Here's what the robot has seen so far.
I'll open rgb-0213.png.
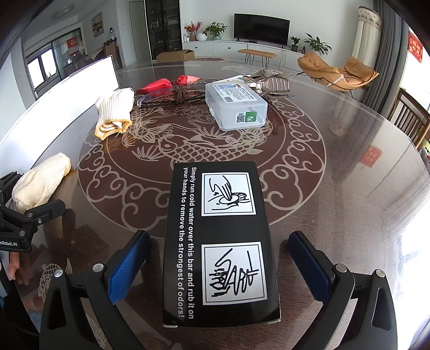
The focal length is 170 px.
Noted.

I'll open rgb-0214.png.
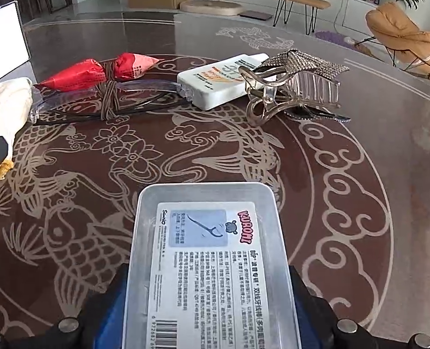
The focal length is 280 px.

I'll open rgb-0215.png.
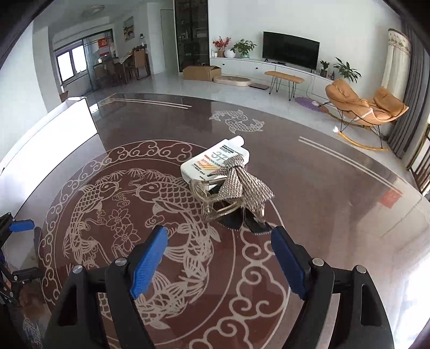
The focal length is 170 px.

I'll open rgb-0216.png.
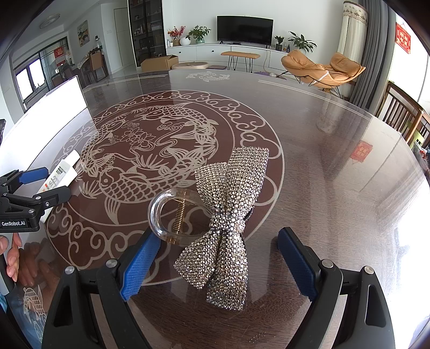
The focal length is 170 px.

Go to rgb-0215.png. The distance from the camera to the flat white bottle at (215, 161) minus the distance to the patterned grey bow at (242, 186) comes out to 6.1 centimeters.
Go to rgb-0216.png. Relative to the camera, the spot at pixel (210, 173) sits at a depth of 10.8 centimeters.
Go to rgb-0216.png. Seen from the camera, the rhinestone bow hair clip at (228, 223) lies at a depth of 8.8 centimeters.
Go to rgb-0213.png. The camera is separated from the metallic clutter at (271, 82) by 20.2 centimeters.
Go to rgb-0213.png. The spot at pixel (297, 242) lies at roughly 9.2 centimeters from the camera.
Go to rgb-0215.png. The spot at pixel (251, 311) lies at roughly 11.2 centimeters from the camera.
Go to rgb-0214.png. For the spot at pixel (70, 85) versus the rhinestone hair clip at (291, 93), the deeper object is the spot at pixel (70, 85).
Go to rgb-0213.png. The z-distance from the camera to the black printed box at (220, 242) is 8.2 centimeters.
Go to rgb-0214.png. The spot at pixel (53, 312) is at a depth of 10.5 centimeters.
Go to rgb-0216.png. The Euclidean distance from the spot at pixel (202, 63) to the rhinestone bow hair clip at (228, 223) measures 290.2 centimeters.
